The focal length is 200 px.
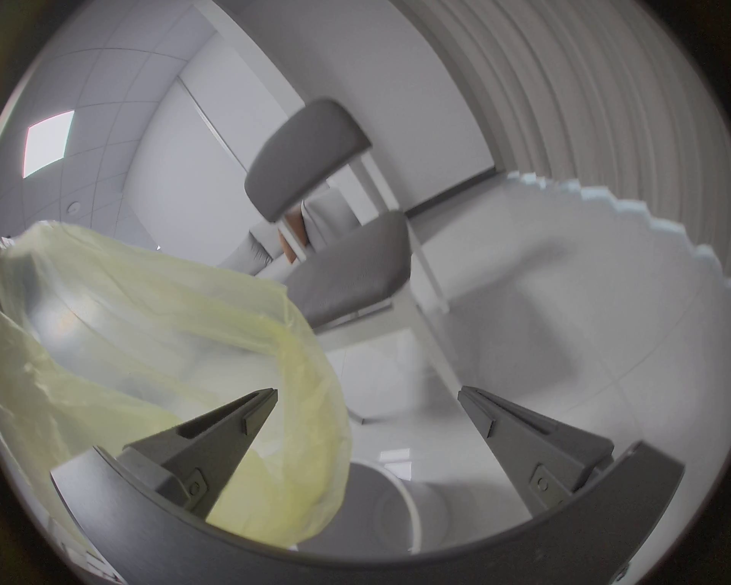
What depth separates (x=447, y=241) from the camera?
1.076 m

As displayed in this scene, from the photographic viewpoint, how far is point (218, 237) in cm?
186.2

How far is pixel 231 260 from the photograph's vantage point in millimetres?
1777

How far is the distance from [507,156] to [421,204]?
865 mm

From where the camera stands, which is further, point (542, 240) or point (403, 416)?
point (542, 240)

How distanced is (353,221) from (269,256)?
3.275 ft

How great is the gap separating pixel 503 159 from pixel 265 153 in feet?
5.741

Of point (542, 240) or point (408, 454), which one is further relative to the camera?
point (542, 240)

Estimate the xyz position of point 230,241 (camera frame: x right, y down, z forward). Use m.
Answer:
(-1.500, -0.585, 1.885)

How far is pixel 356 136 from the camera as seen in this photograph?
0.393 metres

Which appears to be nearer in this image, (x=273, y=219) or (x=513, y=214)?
(x=273, y=219)

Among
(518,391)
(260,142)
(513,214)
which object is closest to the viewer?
(518,391)

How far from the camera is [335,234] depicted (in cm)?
112.6

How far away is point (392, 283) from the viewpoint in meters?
0.207

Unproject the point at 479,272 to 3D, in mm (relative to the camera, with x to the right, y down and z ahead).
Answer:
(473, -91, 744)

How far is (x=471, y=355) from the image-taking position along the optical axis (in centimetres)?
51.7

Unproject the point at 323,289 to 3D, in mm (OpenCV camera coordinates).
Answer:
(-58, -7, 269)

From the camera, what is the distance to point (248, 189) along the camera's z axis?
0.517 m

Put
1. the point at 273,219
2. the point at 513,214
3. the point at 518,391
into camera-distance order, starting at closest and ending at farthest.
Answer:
the point at 518,391 → the point at 273,219 → the point at 513,214

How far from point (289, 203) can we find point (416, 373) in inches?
25.53

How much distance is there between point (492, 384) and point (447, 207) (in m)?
1.486

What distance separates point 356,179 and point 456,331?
0.905 m

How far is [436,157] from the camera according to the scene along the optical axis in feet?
4.703
